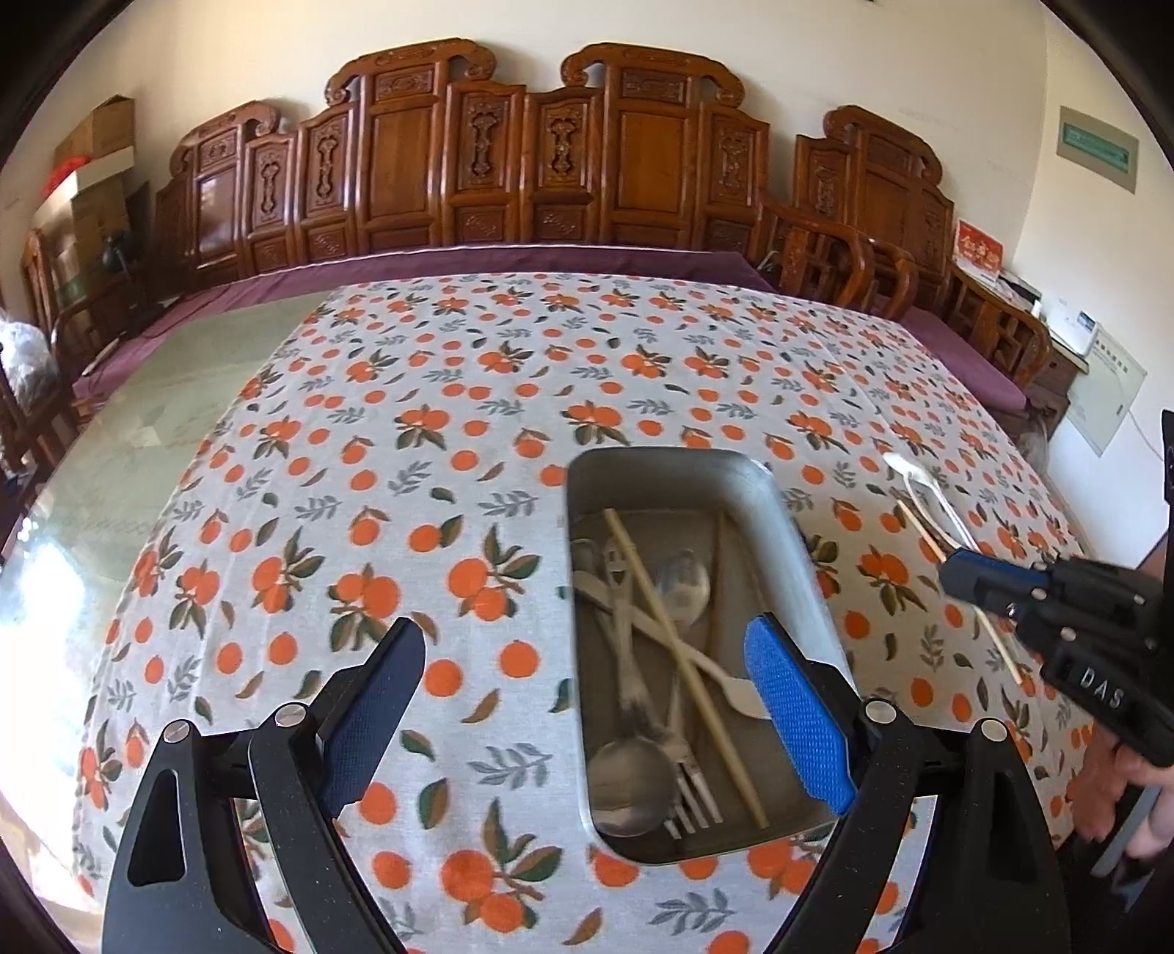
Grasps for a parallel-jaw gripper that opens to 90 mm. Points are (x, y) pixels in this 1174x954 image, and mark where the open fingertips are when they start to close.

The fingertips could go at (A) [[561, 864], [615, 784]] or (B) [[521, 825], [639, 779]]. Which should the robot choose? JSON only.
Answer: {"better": "B", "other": "slips"}

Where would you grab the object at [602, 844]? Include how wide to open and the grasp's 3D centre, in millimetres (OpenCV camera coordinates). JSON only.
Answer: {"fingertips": [[546, 817], [616, 791]], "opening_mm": 31, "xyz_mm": [-2, 124, 154]}

